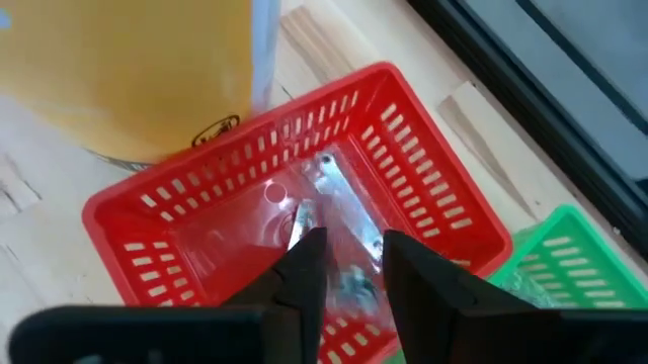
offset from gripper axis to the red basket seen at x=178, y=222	left by 89 mm and down by 25 mm
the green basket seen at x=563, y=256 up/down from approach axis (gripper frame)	down by 46 mm
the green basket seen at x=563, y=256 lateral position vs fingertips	right by 123 mm
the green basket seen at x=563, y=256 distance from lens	182 mm
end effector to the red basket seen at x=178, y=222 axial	61 mm
